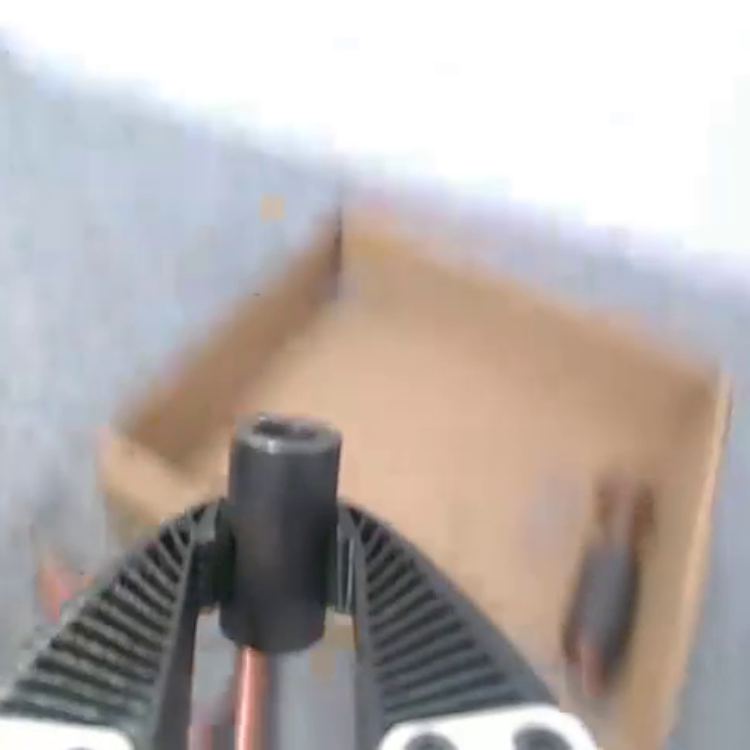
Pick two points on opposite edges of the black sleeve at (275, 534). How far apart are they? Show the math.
Physical size ≈ 1.8 cm
Endpoints: (232, 533), (337, 536)
Apparent size = √((337 - 232)² + (536 - 533)²) = 105 px
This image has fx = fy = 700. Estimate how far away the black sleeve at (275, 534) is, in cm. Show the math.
Depth = focal length · physical size / apparent size = 700 · 1.8 / 105 = 12.0 cm
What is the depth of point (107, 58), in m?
0.447
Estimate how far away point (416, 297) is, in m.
0.292
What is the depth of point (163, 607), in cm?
9.5
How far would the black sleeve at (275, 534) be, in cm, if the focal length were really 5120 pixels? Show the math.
Depth = focal length · physical size / apparent size = 5120 · 1.8 / 105 = 87.8 cm
